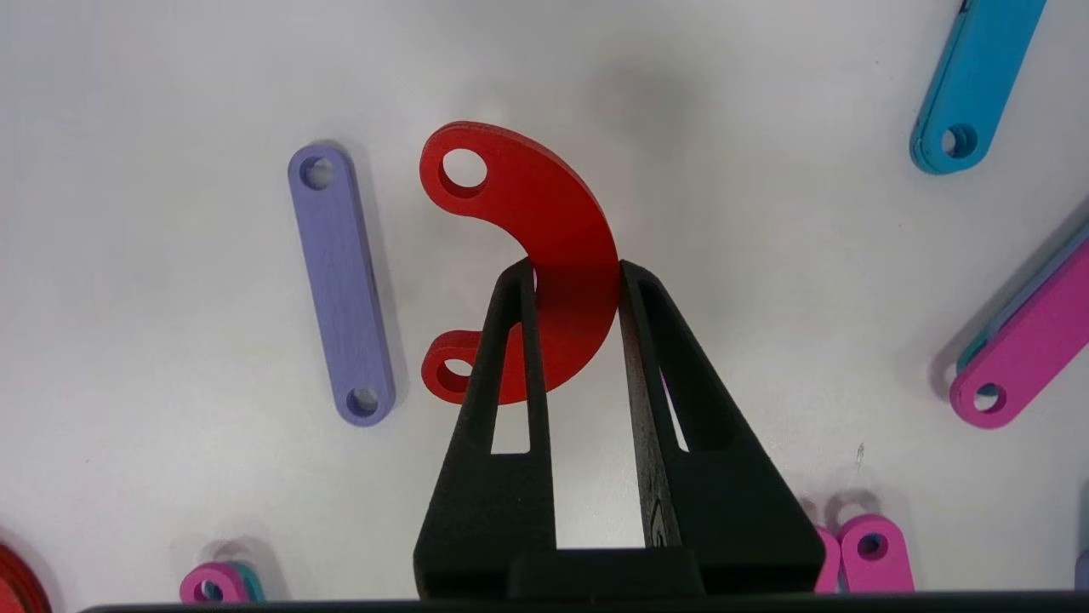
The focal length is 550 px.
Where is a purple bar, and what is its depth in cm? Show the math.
Pixel: (339, 286)
Endpoints: (315, 143), (371, 425)
Span in the image = sqrt((371 - 315)**2 + (425 - 143)**2) = 288 px
Real span ~ 8.8 cm
Distance = focal length * real span / span in the image = 550 * 8.8 / 288 = 16.8 cm
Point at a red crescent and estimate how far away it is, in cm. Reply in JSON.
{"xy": [545, 247], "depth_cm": 12.1}
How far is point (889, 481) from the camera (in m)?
0.177
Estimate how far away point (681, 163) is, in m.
0.169
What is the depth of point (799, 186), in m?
0.168
